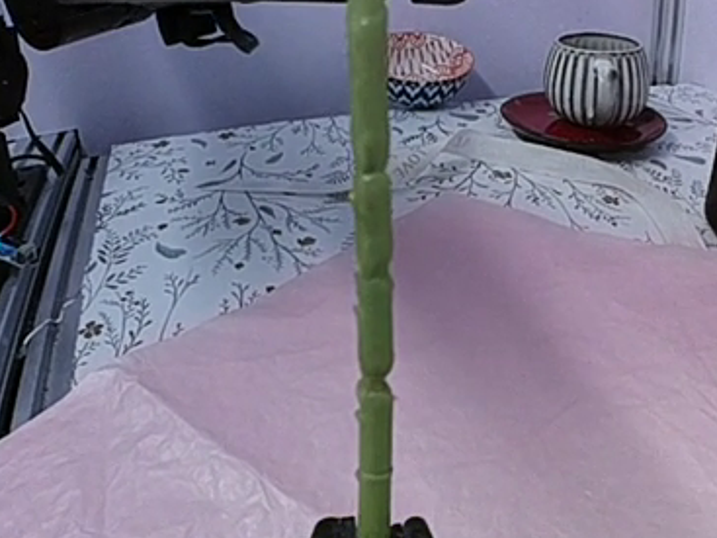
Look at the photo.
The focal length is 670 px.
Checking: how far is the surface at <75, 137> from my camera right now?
Measured from the camera, the surface at <75, 137> is 0.645m away.
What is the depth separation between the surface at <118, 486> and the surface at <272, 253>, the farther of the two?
The depth of the surface at <272, 253> exceeds that of the surface at <118, 486> by 0.168m.
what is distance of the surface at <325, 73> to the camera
The surface at <325, 73> has a depth from the camera of 0.702m.
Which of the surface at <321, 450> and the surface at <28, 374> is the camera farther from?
Of the surface at <321, 450> and the surface at <28, 374>, the one with the larger depth is the surface at <28, 374>.
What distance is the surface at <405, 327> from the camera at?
By my estimate, the surface at <405, 327> is 0.342m from the camera.
